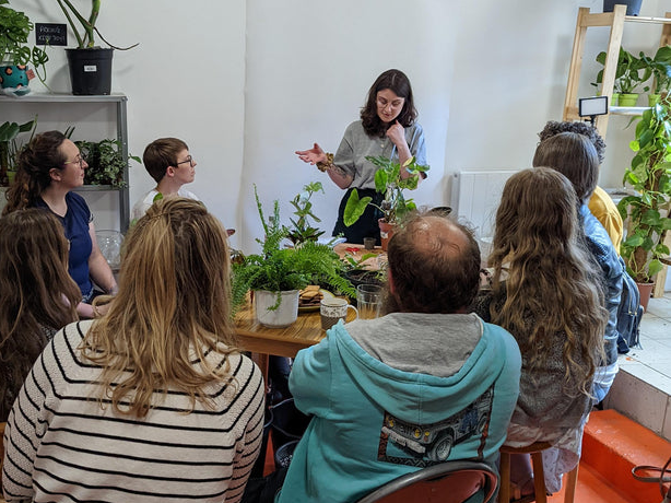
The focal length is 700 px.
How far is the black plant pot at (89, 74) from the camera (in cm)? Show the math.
Edge pixels: (89, 47), (89, 96)
Physical span ~ 24.1 cm
Span in pixels = 96 - 47 = 49 px
Distance from the camera = focal length * physical span / span in pixels = 700 * 24.1 / 49 = 344.3 cm
